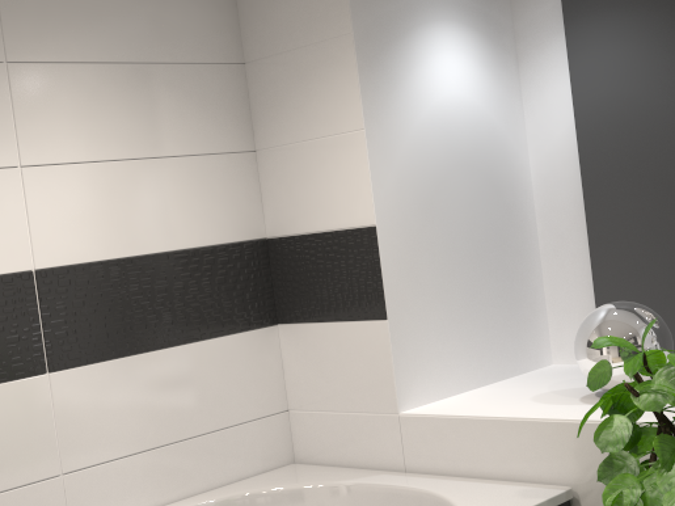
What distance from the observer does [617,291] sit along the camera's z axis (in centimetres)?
386

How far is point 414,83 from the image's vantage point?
3.61m

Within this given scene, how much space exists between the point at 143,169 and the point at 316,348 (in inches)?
30.8

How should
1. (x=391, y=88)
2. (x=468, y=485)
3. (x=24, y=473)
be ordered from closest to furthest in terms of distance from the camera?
(x=24, y=473) < (x=468, y=485) < (x=391, y=88)

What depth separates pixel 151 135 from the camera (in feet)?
11.1

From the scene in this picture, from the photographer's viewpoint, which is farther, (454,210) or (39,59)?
(454,210)

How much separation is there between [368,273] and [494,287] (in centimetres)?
57

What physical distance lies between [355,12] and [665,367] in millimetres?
1413

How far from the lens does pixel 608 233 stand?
386 cm

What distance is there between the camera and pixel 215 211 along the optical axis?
11.7 feet

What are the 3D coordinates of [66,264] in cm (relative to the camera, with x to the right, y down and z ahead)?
(-74, 3, 314)

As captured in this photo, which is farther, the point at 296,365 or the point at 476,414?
the point at 296,365

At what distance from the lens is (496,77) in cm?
394

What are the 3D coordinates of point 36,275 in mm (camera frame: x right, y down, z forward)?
(-809, 61, 3060)

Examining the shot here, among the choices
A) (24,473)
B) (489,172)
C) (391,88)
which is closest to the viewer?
(24,473)

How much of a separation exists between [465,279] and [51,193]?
4.45 ft

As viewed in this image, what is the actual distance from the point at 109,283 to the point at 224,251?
18.2 inches

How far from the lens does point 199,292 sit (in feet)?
11.5

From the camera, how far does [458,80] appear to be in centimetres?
378

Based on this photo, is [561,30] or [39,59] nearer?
[39,59]

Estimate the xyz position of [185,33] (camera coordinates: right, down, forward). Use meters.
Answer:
(-0.46, -0.67, 3.53)

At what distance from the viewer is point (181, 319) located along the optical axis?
3.43 meters

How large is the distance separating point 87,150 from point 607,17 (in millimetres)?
1703
